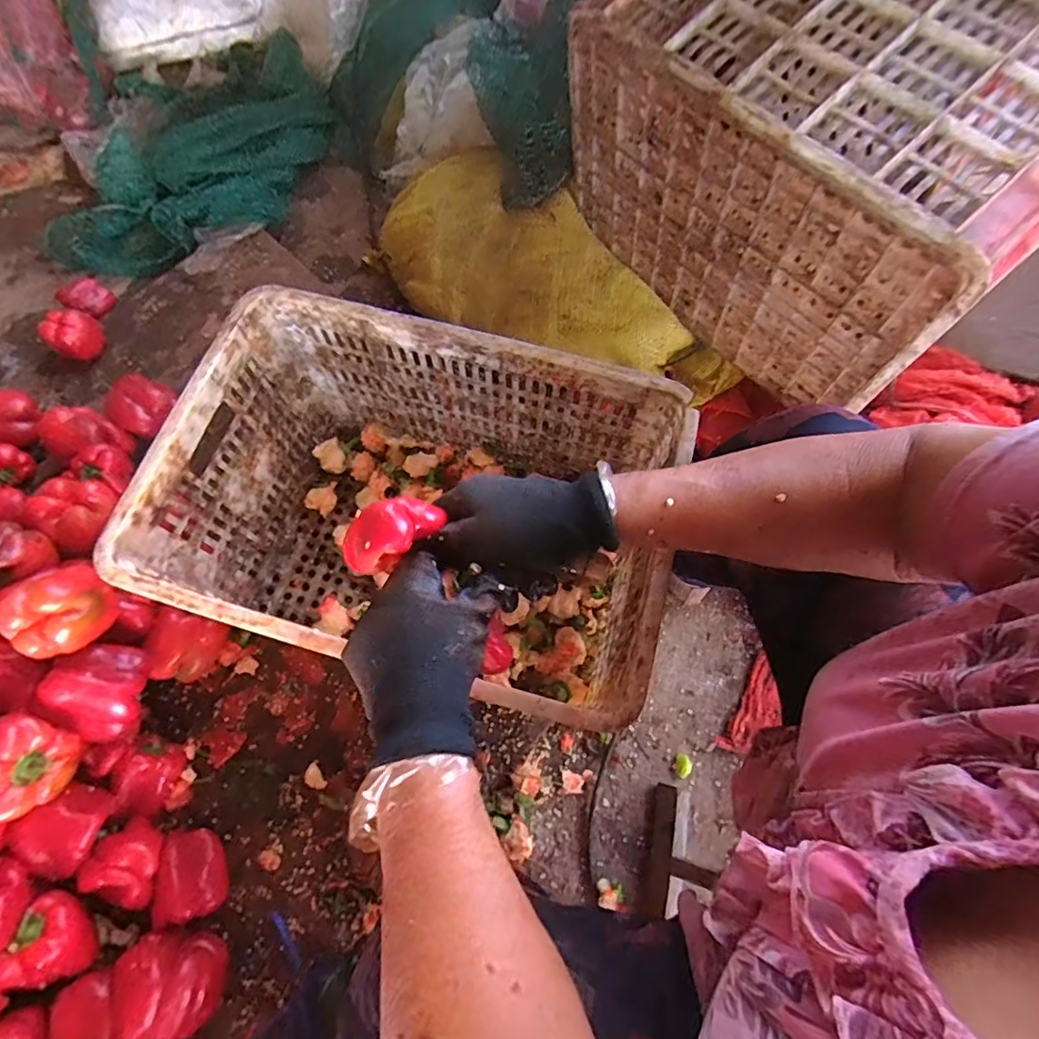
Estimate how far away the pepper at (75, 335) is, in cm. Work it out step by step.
Endpoints: (38, 335), (105, 335)
True size ≈ 11.3 cm
Size in the image = 105 - 38 = 67 px
Focal length ≈ 530 px
Distance from the camera = focal length · true size / size in the image = 530 · 11.3 / 67 = 89.4 cm
